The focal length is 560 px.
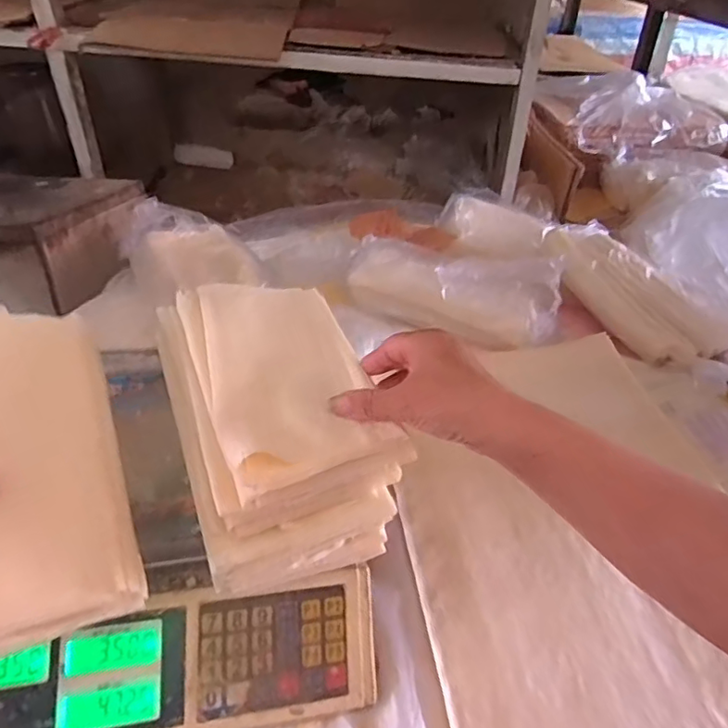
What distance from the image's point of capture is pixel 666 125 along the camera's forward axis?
43.29 inches

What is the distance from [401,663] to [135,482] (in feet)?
0.838

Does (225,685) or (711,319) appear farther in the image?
(711,319)

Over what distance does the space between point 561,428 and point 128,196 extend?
82.3 centimetres

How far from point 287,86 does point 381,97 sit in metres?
0.622

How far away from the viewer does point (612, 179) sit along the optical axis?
1145 mm

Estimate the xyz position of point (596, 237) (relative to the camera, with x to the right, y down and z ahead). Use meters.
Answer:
(0.353, -0.193, 0.810)

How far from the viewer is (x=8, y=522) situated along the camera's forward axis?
364 mm

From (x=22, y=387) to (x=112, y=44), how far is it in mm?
602

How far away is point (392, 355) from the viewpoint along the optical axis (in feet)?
1.312

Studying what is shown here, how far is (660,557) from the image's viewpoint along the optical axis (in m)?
0.304

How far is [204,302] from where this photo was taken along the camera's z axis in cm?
48.7

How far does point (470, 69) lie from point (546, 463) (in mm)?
706

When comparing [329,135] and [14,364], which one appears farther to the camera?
[329,135]

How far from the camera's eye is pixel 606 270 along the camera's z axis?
0.772 metres

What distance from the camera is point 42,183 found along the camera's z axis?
3.045 ft

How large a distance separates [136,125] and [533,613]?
1266 millimetres

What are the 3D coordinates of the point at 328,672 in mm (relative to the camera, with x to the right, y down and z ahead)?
(-24, 226, 450)

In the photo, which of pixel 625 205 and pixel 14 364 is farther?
pixel 625 205

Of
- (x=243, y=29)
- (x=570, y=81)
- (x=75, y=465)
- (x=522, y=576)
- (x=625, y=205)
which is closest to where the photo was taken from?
(x=75, y=465)

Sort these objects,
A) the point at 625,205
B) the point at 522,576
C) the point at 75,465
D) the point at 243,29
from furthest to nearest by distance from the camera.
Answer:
the point at 625,205 > the point at 243,29 > the point at 522,576 > the point at 75,465

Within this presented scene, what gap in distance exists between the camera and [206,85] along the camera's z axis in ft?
4.094

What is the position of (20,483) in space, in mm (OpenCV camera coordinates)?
(-211, 71, 381)
